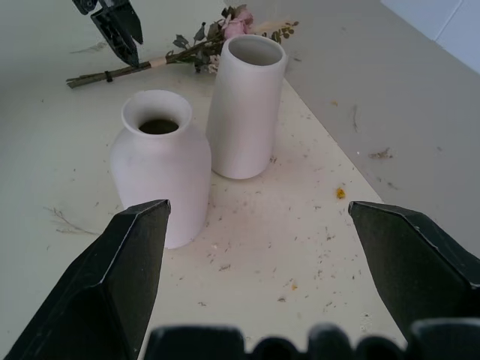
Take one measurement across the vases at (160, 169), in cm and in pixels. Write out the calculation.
Real size ~ 7.4 cm
Opposite edges: (111, 169), (211, 169)
Size in the image = 211 - 111 = 100 px
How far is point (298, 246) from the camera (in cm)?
30.8
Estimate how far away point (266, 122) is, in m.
0.29
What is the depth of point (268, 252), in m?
0.30
